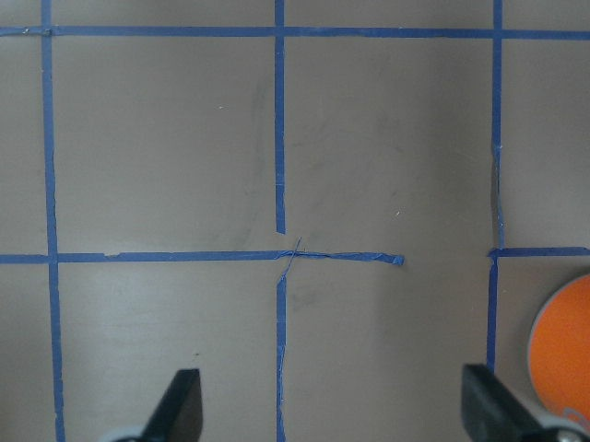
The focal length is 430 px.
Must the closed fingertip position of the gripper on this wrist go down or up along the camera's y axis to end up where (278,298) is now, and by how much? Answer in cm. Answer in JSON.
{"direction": "down", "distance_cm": 3.0}

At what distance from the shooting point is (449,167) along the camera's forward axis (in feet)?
1.544

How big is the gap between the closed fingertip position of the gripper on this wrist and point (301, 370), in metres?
0.340

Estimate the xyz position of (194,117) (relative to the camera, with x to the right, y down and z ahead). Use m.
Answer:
(-0.114, -0.108, 0.455)

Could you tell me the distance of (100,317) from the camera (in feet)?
1.528

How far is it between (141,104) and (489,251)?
41.3 centimetres

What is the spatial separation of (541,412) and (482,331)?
123mm

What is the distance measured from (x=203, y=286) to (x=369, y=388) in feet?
0.722

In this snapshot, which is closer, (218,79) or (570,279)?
(218,79)

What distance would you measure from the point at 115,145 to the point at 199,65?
0.123m

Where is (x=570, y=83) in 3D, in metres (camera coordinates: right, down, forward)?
(0.298, -0.149, 0.469)

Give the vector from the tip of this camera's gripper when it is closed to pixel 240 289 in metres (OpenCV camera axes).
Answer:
(-0.078, 0.019, 0.311)

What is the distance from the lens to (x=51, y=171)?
45.2 cm

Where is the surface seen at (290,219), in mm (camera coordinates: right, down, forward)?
(-11, 2, 468)

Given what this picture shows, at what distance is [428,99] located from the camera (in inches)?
18.29

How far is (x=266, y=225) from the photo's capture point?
46.7 centimetres

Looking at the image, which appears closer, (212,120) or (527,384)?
(212,120)

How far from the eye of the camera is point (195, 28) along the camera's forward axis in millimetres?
448

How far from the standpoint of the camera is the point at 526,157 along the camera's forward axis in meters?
0.473

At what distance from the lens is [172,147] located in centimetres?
45.6

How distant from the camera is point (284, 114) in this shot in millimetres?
459

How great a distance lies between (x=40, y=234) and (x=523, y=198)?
20.88 inches

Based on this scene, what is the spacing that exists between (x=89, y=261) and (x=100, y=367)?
120mm

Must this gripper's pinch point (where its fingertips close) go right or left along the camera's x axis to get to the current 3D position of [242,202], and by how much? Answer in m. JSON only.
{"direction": "left", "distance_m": 0.074}
